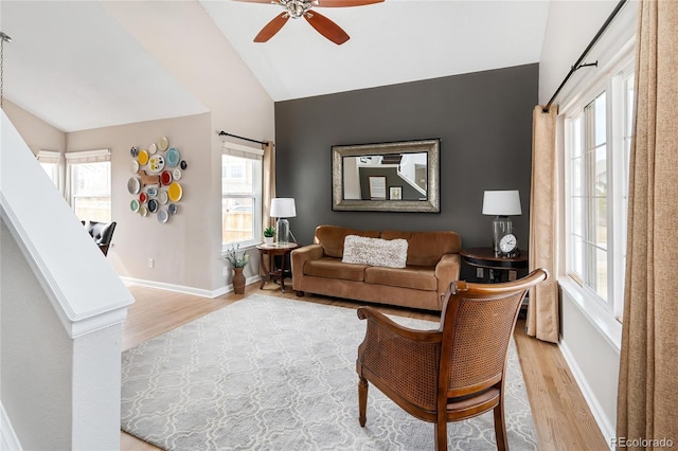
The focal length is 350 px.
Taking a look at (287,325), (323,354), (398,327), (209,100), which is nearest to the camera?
(398,327)

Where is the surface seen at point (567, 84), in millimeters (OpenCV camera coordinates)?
(1725, -1069, 2607)

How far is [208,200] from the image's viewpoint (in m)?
4.39

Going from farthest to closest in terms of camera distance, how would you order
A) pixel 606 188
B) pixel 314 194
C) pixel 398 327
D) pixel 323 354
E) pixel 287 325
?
pixel 314 194
pixel 287 325
pixel 323 354
pixel 606 188
pixel 398 327

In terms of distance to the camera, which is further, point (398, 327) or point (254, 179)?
point (254, 179)

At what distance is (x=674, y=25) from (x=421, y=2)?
10.3 feet

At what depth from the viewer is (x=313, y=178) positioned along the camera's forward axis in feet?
17.1

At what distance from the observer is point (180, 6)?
3855 mm

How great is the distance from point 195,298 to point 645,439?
14.2ft

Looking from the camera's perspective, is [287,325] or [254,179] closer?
[287,325]

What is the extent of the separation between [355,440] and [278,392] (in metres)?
0.67

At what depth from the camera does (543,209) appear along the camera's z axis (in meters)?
3.02

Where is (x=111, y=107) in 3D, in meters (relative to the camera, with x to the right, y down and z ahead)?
(-3.07, -1.59, 4.66)

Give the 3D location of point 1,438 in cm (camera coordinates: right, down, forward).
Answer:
(-110, 70, 113)

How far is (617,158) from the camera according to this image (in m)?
1.96

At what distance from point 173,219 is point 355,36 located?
3.30 meters

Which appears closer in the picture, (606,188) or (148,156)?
(606,188)

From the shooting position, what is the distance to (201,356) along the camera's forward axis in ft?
9.06

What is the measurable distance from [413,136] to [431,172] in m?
0.55

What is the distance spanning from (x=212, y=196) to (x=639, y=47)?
4157 mm

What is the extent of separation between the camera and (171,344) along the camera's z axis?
9.77 feet

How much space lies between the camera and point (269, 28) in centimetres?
297

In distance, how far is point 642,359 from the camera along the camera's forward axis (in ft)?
3.67
